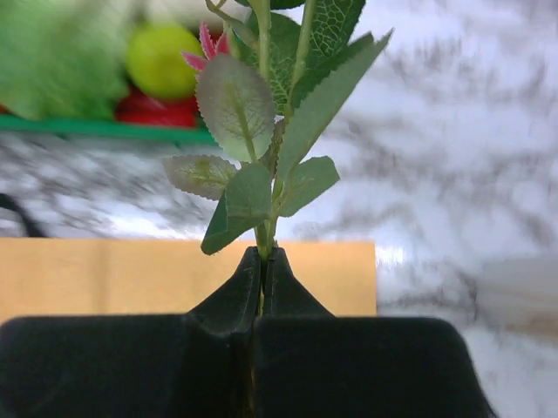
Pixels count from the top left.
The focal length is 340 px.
how far the surface at <338, 265> from the surface at <89, 104>
Answer: Roughly 29.6cm.
Find the real distance, not the image one, between the surface at <198, 165> and the surface at <459, 103>.
Answer: Somewhere around 38.3cm.
How far do you reckon the surface at <272, 273> is from the surface at <37, 223>?
Answer: Approximately 36.5cm.
what is distance of the surface at <37, 223> to the camera
Answer: 36.6cm or so.
How far is the surface at <338, 265> from me, looking through this camera?
Answer: About 36.6cm.
Which is closer: the surface at <459, 103>, the surface at <198, 165>?
Answer: That would be the surface at <198, 165>.
i need the depth for the surface at <373, 83>
Answer: 39.8cm from the camera.
